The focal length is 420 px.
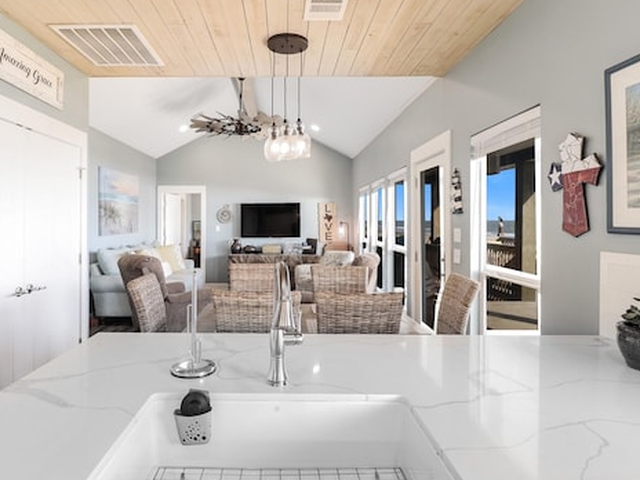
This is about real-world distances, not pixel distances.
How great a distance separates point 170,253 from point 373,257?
3598 mm

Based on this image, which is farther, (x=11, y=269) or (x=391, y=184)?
(x=391, y=184)

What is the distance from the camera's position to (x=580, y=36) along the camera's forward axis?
73.0 inches

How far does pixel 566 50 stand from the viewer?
1.94 metres

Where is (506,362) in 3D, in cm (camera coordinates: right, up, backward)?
(57, -37, -137)

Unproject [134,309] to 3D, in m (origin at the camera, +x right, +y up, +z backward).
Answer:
(-0.94, -0.35, -2.06)

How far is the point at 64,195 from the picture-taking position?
9.16 ft

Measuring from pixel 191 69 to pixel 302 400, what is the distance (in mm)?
2753

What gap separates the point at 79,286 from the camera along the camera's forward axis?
119 inches

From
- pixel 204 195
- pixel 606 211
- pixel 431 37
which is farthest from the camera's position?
pixel 204 195

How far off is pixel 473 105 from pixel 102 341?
8.69 feet

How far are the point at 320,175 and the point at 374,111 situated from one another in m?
3.54

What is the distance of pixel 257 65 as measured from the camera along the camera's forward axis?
3009mm

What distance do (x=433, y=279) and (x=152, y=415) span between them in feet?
11.2

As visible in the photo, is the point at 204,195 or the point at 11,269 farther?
the point at 204,195

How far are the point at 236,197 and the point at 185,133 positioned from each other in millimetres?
1704

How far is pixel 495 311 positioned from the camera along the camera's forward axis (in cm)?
291

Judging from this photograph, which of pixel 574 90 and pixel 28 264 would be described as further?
pixel 28 264

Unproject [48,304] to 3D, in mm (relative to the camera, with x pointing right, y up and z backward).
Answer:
(-1788, -422, -2636)

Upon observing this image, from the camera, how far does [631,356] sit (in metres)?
1.33

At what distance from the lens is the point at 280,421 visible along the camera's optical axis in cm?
105

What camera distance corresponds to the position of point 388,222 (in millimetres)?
6265

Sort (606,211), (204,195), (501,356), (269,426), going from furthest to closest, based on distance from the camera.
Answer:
(204,195)
(606,211)
(501,356)
(269,426)
